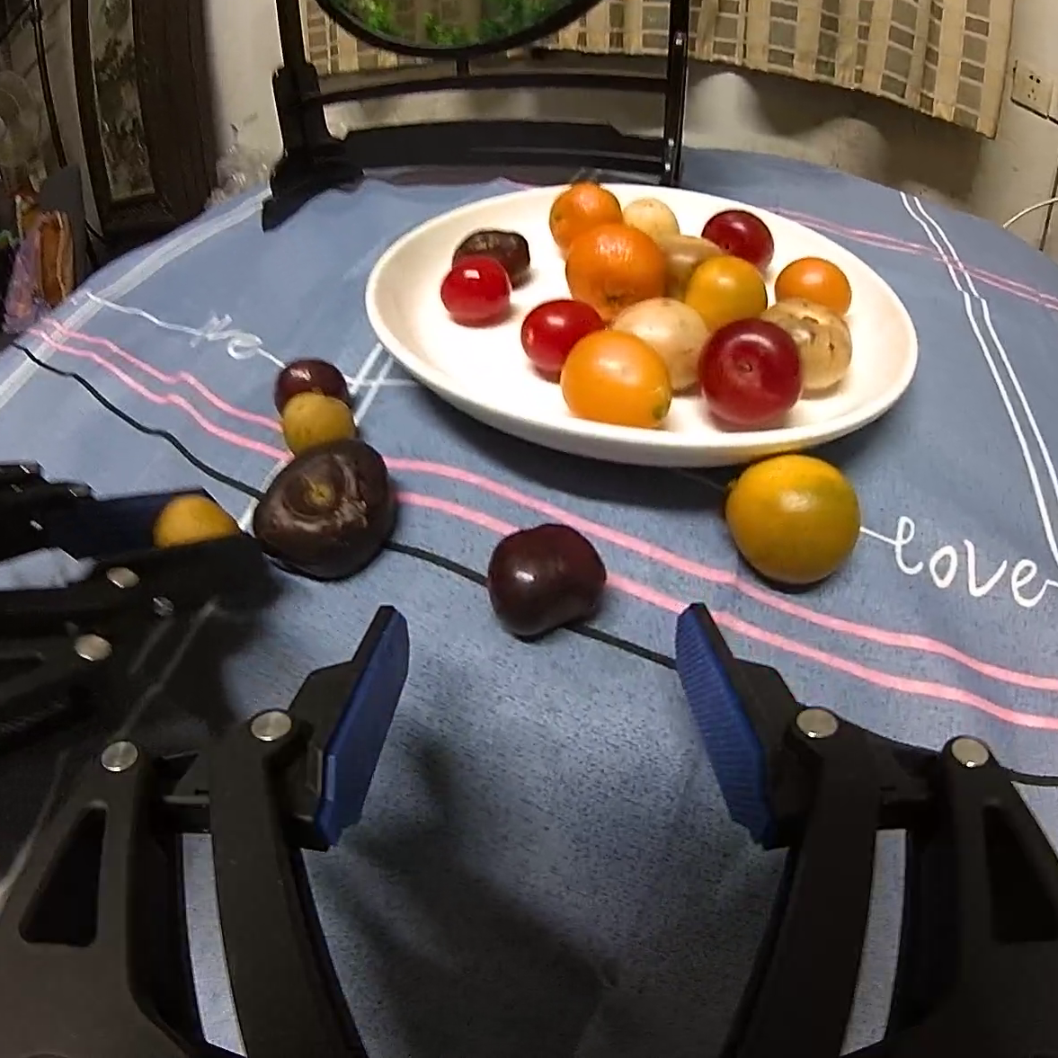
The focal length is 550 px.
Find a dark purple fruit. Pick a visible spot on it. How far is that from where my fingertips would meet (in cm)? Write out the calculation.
Where the fingertips would meet: at (550, 629), depth ≈ 12.9 cm
Dark purple fruit: at (545, 573), depth ≈ 14.1 cm
Ahead = object depth − fingertip depth = 14.1 − 12.9 = 1.2 cm
Right of the fingertips ≈ -0.1 cm
Down from the fingertips ≈ -1.2 cm
Total distance = √(ahead² + right² + down²) = √(1.2² + (-0.1)² + (-1.2)²) = 1.7 cm
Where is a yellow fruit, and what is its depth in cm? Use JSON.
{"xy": [789, 511], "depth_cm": 14.3}
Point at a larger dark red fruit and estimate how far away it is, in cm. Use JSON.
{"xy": [750, 369], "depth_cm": 17.3}
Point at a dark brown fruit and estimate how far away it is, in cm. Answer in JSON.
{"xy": [325, 516], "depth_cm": 15.8}
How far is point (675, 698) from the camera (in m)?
0.134
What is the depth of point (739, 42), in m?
0.697
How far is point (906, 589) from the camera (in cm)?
14.8
